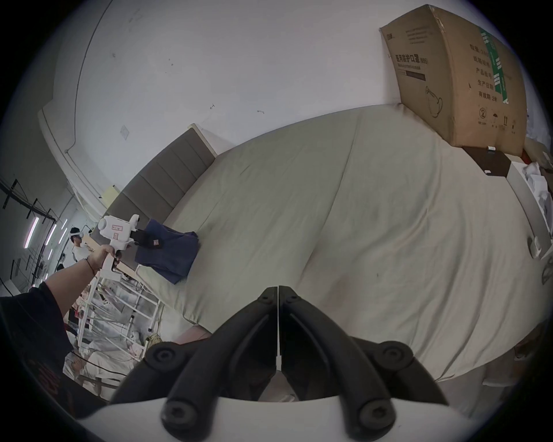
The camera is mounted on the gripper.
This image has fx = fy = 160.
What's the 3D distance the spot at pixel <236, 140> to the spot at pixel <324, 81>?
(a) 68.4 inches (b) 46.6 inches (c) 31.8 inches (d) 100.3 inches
c
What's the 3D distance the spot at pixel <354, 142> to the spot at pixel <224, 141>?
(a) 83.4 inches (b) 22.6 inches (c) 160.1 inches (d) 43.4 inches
d
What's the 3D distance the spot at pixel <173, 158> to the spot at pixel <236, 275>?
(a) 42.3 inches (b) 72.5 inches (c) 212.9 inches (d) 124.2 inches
a
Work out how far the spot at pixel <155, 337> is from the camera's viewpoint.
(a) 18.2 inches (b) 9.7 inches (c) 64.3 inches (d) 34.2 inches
d
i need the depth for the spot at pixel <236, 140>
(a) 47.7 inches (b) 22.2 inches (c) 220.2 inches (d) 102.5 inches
a
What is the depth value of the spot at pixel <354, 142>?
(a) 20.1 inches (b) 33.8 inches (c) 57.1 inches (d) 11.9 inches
a
